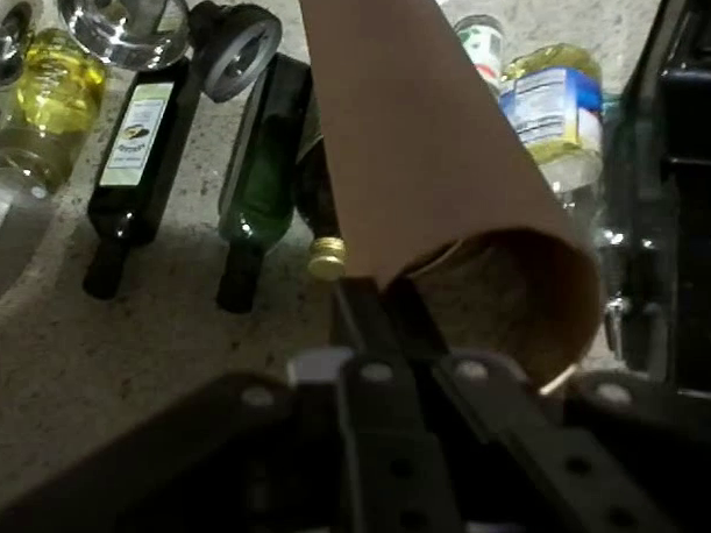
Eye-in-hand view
The estimated depth of point x=89, y=370 from the camera is 73.6 cm.
In terms of distance to the camera, between point x=563, y=473 and point x=228, y=284 the larger belongs to point x=228, y=284.
In camera coordinates, point x=217, y=342 has a depth of 74.9 cm.
The real-world distance between point x=228, y=284 and point x=89, y=370 is approximately 14.6 cm.
The actual distance between point x=563, y=473 and point x=412, y=335 is close to 4.7 cm.
The vector from point x=663, y=44 to point x=217, y=342 has a length of 44.9 cm.
